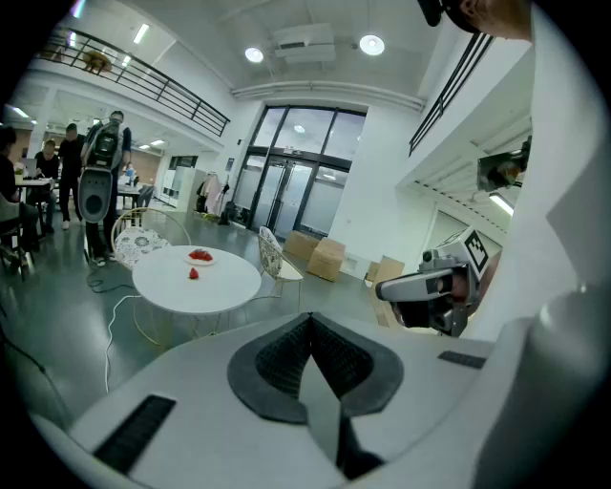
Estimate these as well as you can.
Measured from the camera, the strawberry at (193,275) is 0.41 m away.
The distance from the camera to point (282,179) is 4.00 m.
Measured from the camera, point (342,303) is 2.04 m away.
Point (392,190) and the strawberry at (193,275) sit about 3.86 m from each other.
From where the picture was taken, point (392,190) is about 3.08 m away.
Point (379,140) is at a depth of 2.98 m.
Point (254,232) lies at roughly 4.30 m from the camera.
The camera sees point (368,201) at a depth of 3.27 m.
